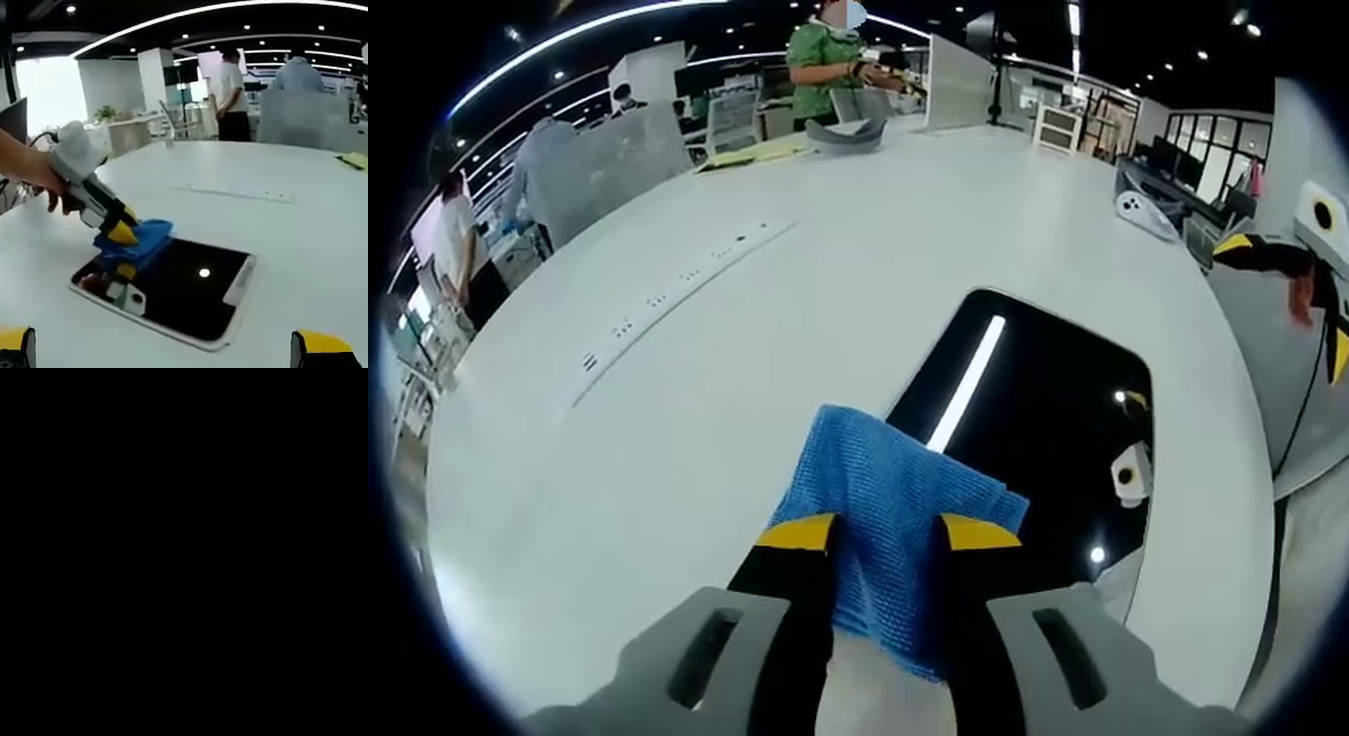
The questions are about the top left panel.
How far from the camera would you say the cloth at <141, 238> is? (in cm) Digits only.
36.8

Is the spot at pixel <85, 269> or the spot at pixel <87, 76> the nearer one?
spot at pixel <85, 269>

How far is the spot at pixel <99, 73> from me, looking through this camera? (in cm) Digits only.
530.6

